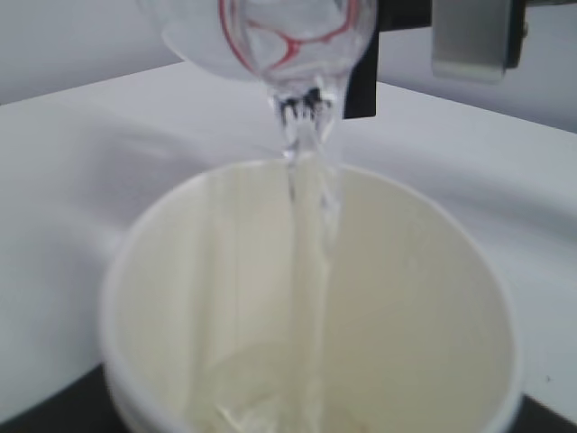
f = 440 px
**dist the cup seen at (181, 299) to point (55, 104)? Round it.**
They're about 0.36 meters apart.

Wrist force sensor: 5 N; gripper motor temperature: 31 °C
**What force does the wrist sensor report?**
The wrist sensor reports a force of 5 N.

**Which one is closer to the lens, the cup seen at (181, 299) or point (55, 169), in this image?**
Looks like the cup seen at (181, 299).

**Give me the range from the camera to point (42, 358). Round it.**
0.17 meters.

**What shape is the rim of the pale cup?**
The rim is round.

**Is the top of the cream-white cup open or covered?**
The top of the cup is open.

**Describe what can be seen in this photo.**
A cream-white cup fills much of the view, with a clear container above it that has a red marking. Black and grey parts are visible at the upper right, and the background is a plain white surface with a greyish area beyond it.

